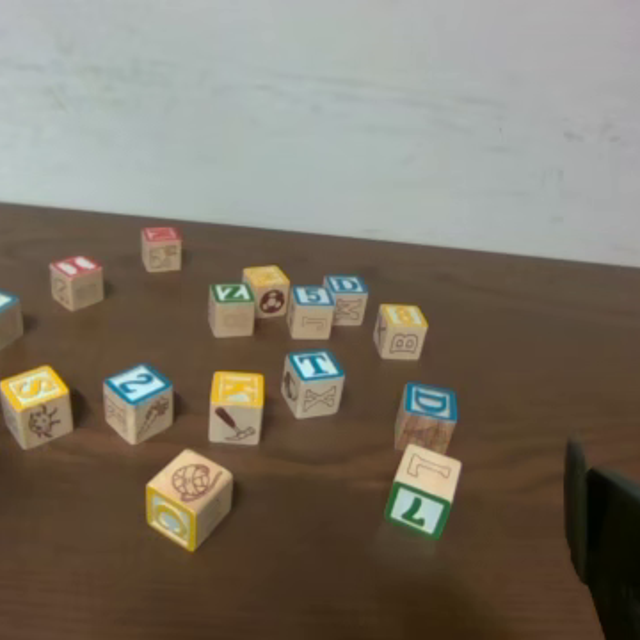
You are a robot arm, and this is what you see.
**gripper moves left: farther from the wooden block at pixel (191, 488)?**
No.

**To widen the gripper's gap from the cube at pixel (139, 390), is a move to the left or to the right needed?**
right

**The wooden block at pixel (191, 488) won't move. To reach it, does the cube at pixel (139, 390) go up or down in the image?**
down

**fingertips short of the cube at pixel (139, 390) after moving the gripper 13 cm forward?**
Yes.

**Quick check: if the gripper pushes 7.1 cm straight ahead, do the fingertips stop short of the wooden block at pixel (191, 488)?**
Yes.

